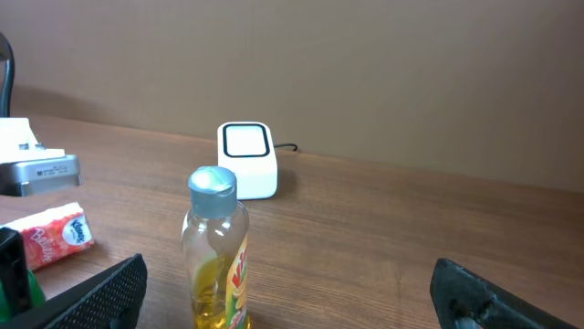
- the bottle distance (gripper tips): 0.11 m
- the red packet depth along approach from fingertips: 0.18 m
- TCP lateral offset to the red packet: 0.25 m left
